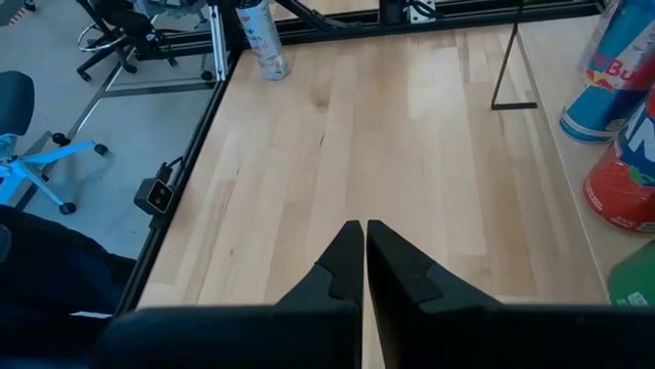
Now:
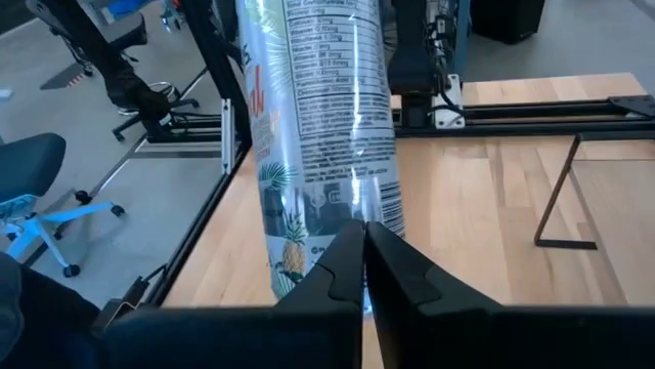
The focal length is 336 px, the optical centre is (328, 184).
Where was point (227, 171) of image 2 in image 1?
[222, 78]
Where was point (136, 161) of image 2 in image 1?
[108, 100]
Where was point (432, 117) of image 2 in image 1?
[407, 13]
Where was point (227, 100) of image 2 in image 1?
[214, 7]
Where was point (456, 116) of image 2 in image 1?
[428, 11]
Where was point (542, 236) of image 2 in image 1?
[497, 100]
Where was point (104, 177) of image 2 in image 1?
[79, 119]
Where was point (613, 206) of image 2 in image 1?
[544, 52]
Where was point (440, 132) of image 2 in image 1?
[415, 27]
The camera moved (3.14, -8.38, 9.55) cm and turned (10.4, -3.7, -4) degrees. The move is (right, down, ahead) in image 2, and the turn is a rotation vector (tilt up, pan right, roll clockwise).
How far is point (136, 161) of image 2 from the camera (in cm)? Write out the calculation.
Match in image 1: (108, 100)
Lens distortion: small
Corrected for the turn = (108, 100) rotated by (-10.4, 3.7, 4) degrees = (148, 151)
Disparity in x = 148 − 136 = 12 px
Pixels from centre = 148 − 328 = -180 px
Depth = (focal length × move right − pixels from centre × move ahead) / disparity = (336 × 3.14 − (-180) × 9.55) / 12 = (1055.04 − (-1719)) / 12 = 2774.04 / 12 = 231.2 cm
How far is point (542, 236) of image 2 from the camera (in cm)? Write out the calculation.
Match in image 1: (497, 100)
Lens distortion: small
Corrected for the turn = (497, 100) rotated by (-10.4, 3.7, 4) degrees = (524, 174)
Disparity in y = 174 − 236 = -62 px
Pixels from centre = 174 − 184 = -10 px
Depth = (focal length × move down − pixels from centre × move ahead) / disparity = (336 × (-8.38) − (-10) × 9.55) / (-62) = (-2815.68 − (-95.5)) / (-62) = -2720.18 / (-62) = 43.9 cm
